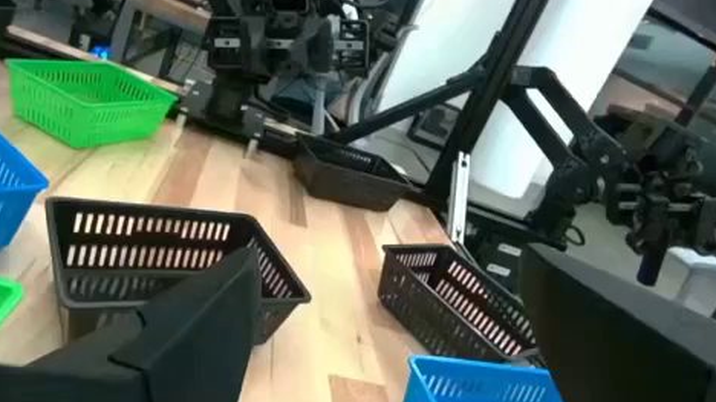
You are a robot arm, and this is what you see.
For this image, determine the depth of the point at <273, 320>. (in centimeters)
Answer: I'd estimate 35.1 centimeters.
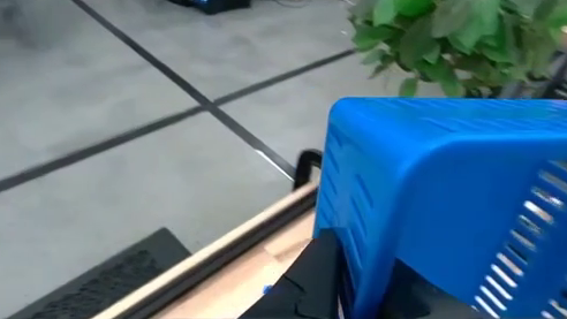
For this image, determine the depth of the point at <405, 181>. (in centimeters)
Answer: I'd estimate 6.3 centimeters.
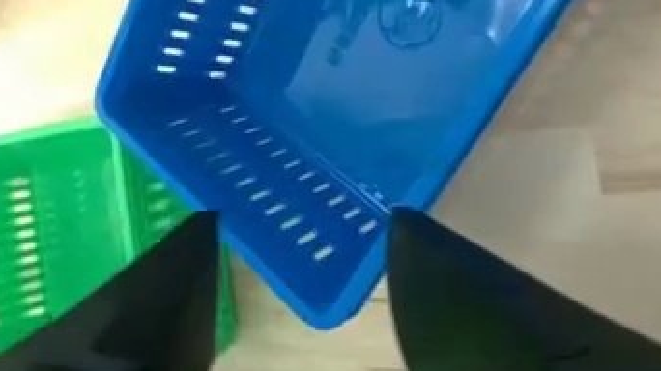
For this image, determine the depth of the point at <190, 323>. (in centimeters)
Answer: I'd estimate 7.4 centimeters.
